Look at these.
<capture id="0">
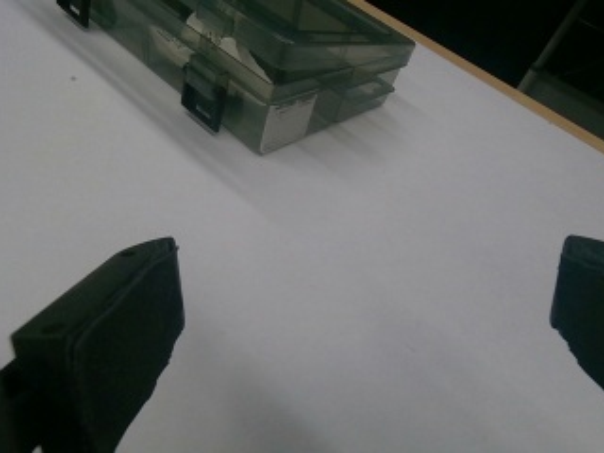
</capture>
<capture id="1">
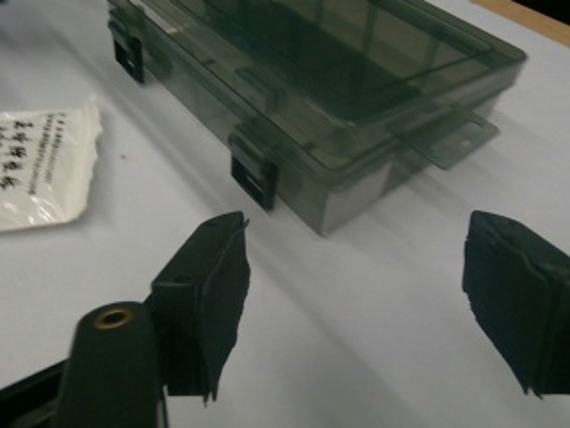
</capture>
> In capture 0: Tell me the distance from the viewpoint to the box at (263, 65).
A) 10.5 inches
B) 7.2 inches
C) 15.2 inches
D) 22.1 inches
B) 7.2 inches
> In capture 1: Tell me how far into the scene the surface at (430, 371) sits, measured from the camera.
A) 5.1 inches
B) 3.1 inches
A) 5.1 inches
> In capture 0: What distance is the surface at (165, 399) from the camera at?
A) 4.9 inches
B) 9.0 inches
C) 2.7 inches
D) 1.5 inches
A) 4.9 inches
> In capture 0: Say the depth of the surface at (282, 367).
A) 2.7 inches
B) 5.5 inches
B) 5.5 inches
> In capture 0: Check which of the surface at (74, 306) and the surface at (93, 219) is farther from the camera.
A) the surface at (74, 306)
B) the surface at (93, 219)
B) the surface at (93, 219)
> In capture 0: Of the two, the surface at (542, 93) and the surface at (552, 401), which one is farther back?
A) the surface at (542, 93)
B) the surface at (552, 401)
A) the surface at (542, 93)
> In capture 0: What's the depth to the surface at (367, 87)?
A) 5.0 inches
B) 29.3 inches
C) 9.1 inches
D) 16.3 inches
C) 9.1 inches
